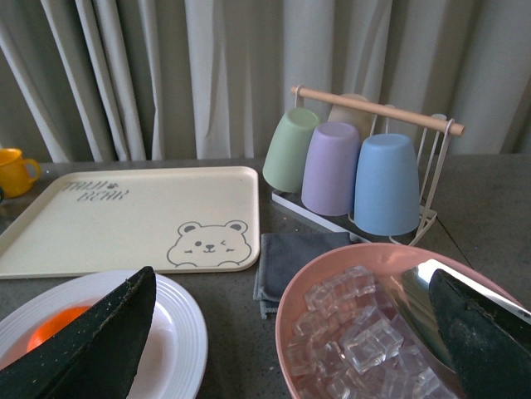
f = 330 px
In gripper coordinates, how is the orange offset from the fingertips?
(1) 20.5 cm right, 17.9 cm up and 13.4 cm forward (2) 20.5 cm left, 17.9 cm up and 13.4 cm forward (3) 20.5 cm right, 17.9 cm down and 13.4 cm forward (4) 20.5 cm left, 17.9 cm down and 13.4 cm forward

4

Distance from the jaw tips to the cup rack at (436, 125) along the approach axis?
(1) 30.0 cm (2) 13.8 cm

1

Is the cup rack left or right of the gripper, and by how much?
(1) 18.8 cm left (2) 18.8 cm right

2

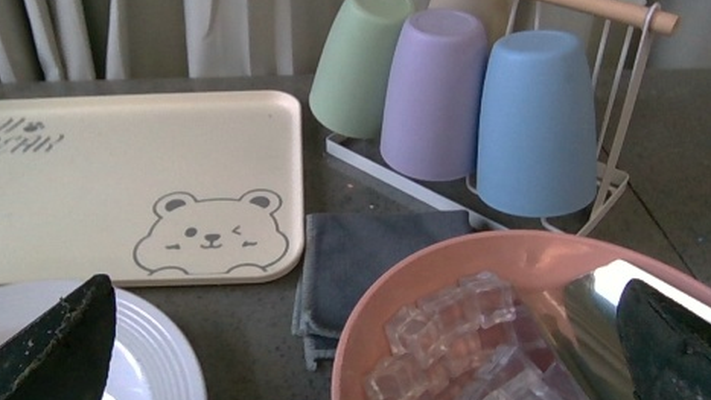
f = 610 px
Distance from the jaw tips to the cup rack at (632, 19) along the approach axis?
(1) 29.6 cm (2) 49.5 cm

1

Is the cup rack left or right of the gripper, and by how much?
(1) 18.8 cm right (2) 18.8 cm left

1

